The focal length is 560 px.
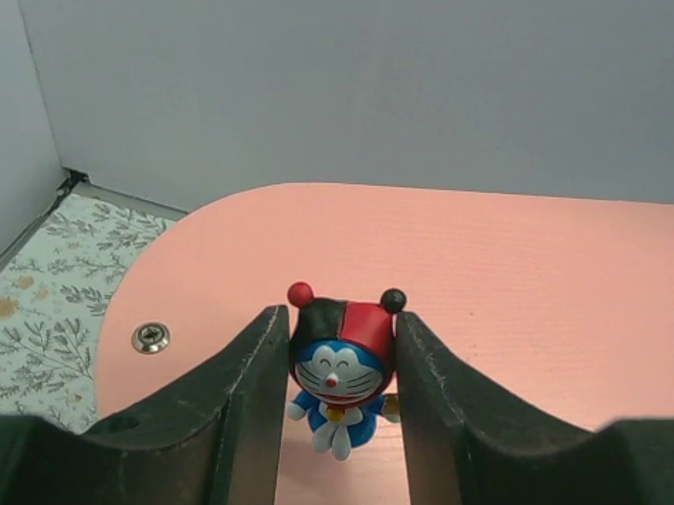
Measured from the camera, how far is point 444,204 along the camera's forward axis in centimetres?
27.2

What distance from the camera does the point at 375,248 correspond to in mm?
242

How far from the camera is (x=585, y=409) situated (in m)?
0.202

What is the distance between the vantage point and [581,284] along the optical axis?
249 mm

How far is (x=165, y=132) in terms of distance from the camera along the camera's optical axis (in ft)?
2.258

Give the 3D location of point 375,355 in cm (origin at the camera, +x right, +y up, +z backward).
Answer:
(0.9, -2.5, -13.5)

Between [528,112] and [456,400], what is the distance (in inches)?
21.80

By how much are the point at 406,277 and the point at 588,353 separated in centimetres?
7.9

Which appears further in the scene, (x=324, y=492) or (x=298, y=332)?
(x=324, y=492)

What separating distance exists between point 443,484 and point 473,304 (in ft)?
0.521

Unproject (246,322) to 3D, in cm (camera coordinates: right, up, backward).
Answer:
(-3.3, -2.6, -20.4)

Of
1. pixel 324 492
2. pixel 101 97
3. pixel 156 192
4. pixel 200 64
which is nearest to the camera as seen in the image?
pixel 324 492

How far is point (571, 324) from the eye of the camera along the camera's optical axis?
231 mm

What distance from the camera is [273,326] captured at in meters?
0.127

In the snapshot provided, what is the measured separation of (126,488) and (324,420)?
0.107 m

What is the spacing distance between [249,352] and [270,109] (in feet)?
1.841

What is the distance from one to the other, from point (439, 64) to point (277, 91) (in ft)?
0.587

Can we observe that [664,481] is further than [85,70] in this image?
No

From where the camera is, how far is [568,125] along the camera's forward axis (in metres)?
0.580

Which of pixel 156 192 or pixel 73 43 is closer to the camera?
pixel 73 43

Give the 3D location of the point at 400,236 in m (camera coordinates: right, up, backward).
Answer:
(0.029, 0.007, -0.250)

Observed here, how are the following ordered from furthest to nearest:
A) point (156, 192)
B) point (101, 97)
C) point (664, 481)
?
point (156, 192) → point (101, 97) → point (664, 481)

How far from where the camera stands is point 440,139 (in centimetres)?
62.3
